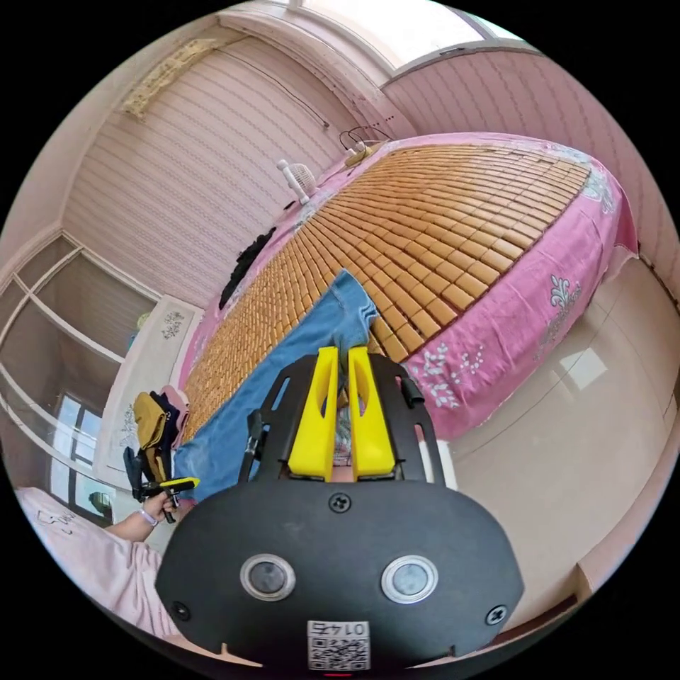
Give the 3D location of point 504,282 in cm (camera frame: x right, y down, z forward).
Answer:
(18.3, -7.2, 17.2)

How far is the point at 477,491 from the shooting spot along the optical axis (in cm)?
42.5

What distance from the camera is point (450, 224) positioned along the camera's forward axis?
24.8cm

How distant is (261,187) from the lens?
52.24 inches

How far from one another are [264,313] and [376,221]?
41.7 centimetres

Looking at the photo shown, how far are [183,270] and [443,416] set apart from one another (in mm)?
2343

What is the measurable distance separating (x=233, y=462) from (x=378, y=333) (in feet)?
1.315

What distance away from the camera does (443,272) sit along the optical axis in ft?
0.757

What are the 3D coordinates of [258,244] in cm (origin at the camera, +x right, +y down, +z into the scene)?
(-57.4, -70.3, 119.8)

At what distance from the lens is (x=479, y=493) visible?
0.420 meters

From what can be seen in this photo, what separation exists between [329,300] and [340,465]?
266mm

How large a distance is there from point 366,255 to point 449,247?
163 millimetres

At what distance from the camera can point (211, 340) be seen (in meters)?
1.011

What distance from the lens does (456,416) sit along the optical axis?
0.214 metres

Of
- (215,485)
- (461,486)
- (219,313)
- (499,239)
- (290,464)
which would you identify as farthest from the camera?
(219,313)

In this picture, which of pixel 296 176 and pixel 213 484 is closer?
pixel 213 484

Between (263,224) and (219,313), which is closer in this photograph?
(219,313)

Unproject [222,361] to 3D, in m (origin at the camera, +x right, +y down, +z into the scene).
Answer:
(-0.465, 0.056, 0.695)

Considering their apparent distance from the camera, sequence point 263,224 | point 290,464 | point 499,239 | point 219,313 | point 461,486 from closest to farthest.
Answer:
point 290,464 → point 499,239 → point 461,486 → point 219,313 → point 263,224

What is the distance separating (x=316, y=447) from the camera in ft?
0.211

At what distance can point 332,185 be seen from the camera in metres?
0.866

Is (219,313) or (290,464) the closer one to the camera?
(290,464)

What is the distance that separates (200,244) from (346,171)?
4.851 ft
